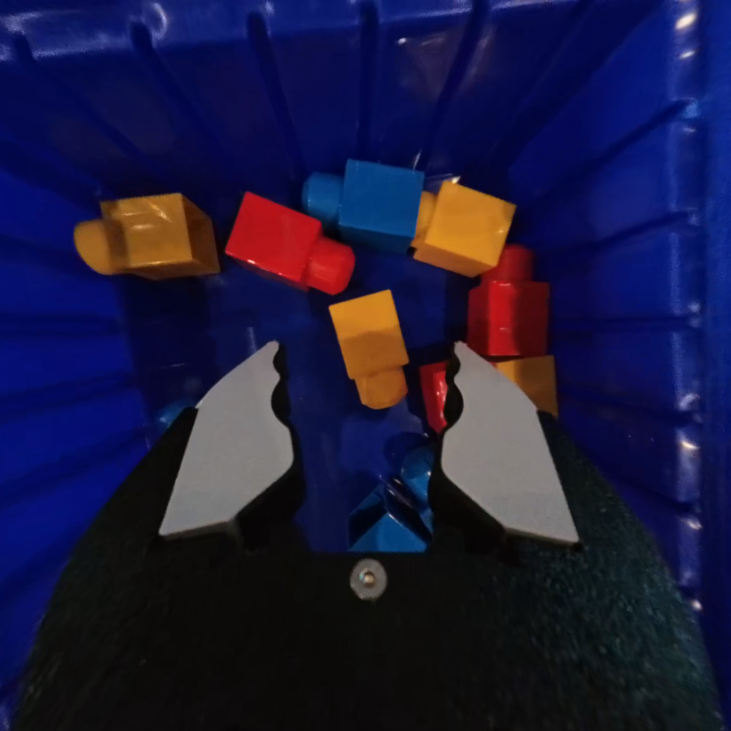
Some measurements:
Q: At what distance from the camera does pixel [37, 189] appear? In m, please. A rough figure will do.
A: Estimated at 0.14 m.
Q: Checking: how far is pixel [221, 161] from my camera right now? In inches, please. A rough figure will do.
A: Approximately 5 in.
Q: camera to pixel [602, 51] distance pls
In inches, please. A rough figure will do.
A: About 4 in.
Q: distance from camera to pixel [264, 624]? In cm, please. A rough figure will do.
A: Roughly 4 cm from the viewpoint.
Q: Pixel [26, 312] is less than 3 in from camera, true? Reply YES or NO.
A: NO
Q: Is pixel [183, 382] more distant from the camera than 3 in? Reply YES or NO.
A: YES
